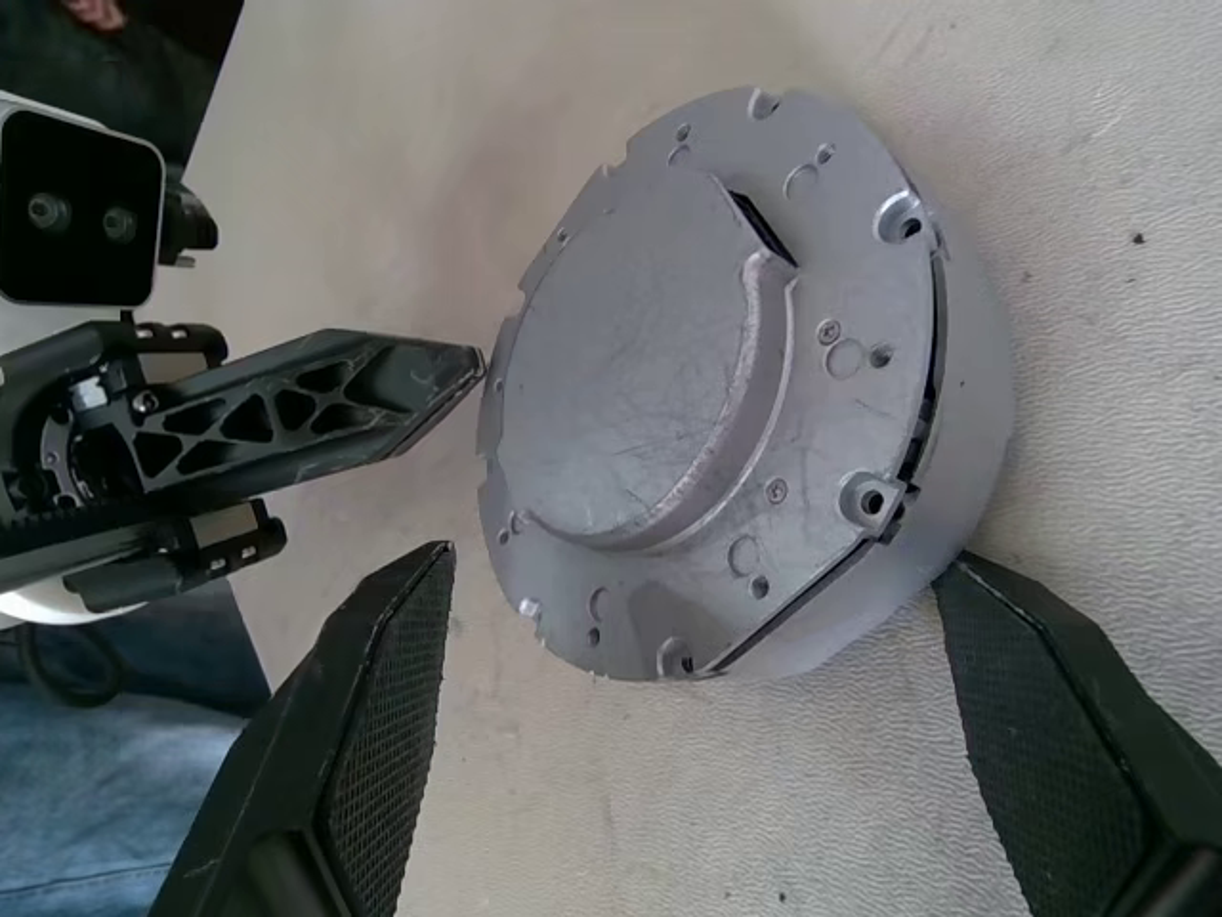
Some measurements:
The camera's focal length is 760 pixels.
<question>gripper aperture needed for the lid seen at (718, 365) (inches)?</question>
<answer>Approximately 3.3 in</answer>
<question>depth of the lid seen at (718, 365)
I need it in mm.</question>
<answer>Approximately 95 mm</answer>
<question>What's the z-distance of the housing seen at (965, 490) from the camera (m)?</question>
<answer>Approximately 0.090 m</answer>
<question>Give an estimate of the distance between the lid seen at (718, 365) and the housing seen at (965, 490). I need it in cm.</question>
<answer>Approximately 3.3 cm</answer>
